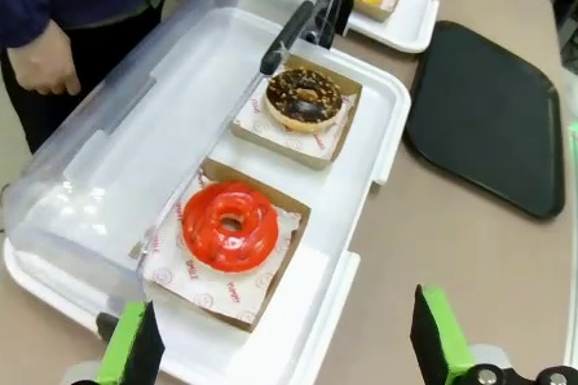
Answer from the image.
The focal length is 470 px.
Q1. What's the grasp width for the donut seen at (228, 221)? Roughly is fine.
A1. approximately 0.09 metres

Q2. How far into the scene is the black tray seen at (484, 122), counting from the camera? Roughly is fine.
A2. approximately 0.63 metres

